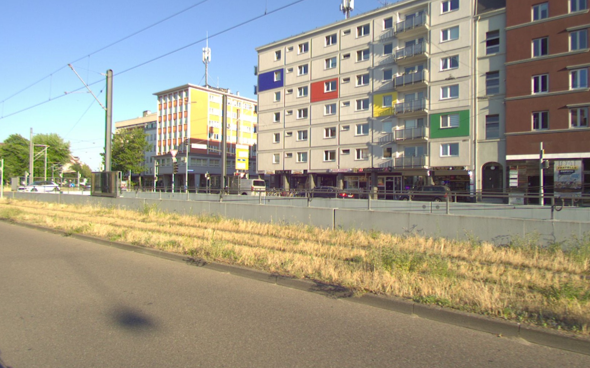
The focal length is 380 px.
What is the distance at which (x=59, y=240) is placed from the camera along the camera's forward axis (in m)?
9.50

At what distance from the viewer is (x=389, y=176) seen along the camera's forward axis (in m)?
43.7

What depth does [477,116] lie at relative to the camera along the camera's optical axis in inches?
1405

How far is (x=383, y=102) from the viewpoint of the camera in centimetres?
4161

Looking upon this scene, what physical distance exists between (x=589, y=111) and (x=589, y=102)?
700 mm

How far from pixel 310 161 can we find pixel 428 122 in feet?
50.1

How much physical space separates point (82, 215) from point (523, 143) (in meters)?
34.1

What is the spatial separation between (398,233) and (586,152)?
97.8ft

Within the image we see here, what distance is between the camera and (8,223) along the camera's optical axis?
42.4 ft

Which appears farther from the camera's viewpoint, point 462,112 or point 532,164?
point 462,112

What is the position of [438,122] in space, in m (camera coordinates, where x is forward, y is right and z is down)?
(37.62, 14.28, -5.95)

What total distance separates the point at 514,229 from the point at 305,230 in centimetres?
492

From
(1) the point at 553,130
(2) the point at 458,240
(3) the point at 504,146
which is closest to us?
(2) the point at 458,240

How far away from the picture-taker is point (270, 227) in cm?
1117

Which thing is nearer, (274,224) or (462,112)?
(274,224)

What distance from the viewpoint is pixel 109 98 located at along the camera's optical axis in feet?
63.2

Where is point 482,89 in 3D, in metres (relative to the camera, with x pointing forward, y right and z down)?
(35.37, 17.57, -8.60)

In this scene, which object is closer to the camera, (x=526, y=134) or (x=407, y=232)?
(x=407, y=232)

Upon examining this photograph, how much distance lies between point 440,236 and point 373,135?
3455 centimetres

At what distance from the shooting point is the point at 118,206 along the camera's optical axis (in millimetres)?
18035

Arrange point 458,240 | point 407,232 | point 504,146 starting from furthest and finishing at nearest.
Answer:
1. point 504,146
2. point 407,232
3. point 458,240

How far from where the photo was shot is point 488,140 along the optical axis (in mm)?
34950

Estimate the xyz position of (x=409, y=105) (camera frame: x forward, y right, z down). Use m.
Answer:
(38.55, 11.75, -7.79)
